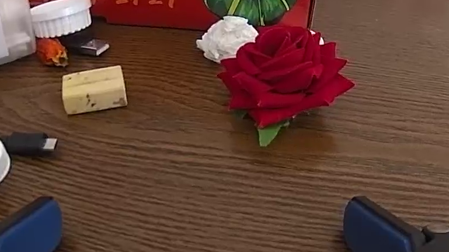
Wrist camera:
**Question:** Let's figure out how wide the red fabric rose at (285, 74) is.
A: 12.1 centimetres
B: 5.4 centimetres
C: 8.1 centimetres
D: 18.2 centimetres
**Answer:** B

